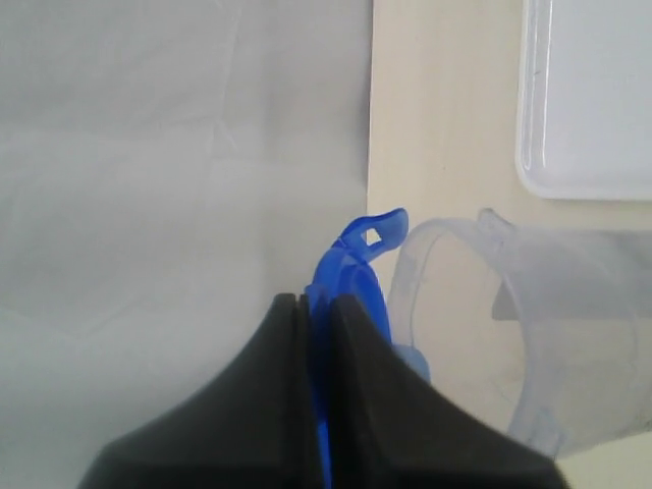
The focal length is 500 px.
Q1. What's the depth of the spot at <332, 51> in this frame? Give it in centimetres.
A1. The spot at <332, 51> sits about 59.8 centimetres away.

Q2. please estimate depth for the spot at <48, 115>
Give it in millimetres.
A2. Close to 506 millimetres.

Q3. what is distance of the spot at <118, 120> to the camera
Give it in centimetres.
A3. 52.6 centimetres from the camera.

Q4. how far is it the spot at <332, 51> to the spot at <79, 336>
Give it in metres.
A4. Close to 0.420 metres.

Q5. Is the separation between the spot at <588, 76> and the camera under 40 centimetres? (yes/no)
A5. yes

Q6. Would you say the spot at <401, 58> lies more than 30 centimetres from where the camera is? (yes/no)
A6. yes

